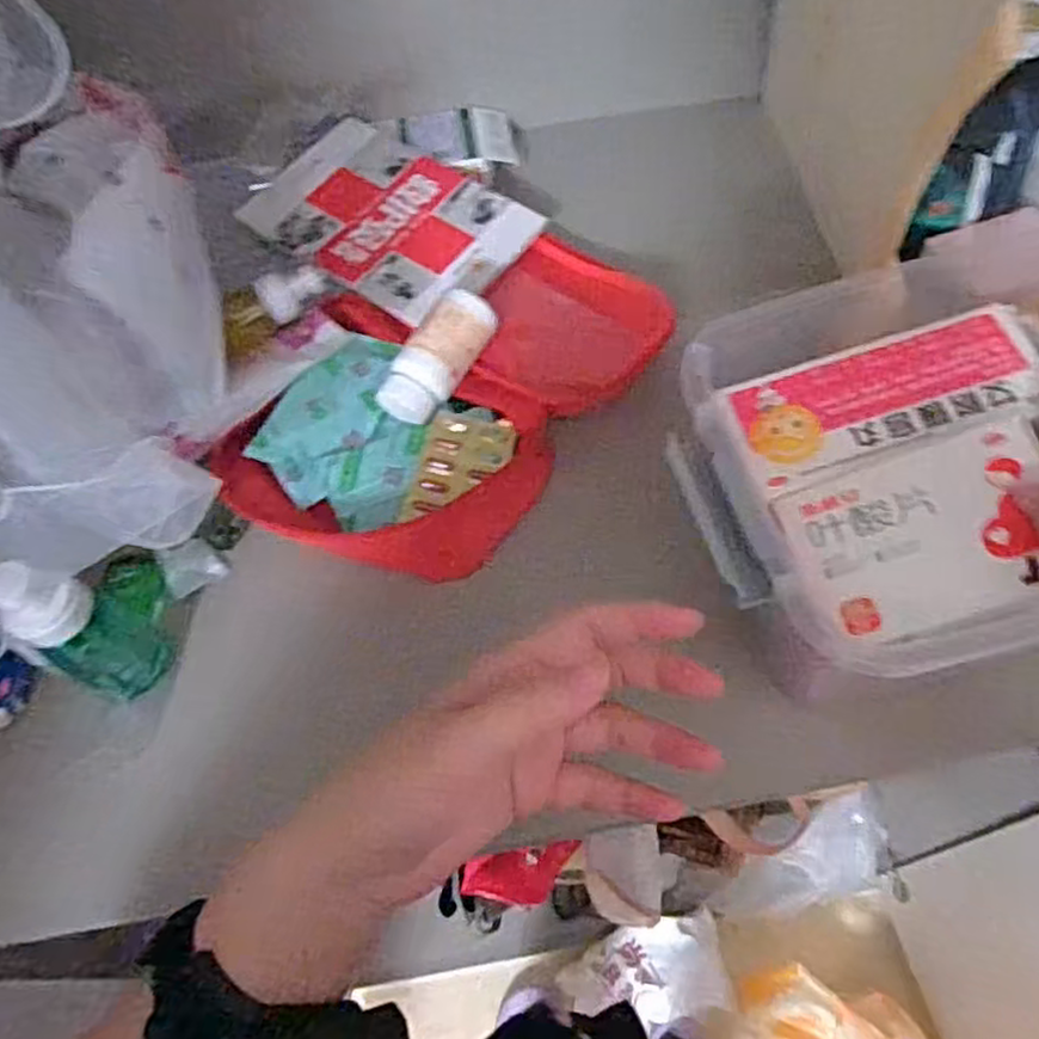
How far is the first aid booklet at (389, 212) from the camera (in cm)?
64.5
